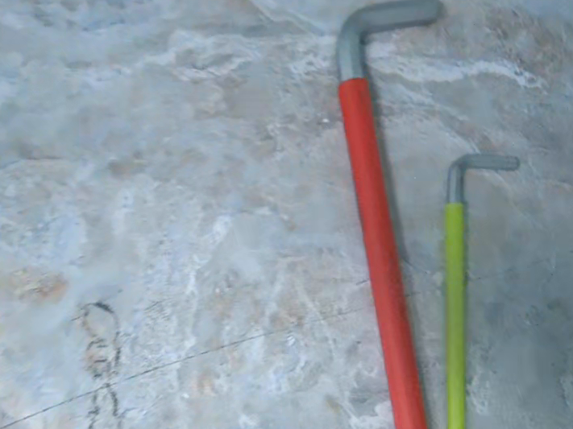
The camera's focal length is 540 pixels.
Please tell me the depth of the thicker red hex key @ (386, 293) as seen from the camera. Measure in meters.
0.233
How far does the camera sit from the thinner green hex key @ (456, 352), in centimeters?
23.5
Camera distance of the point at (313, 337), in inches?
9.3
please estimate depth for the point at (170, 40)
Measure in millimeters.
263
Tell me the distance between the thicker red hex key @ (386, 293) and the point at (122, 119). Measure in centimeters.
13.9
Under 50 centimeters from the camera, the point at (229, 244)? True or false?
true
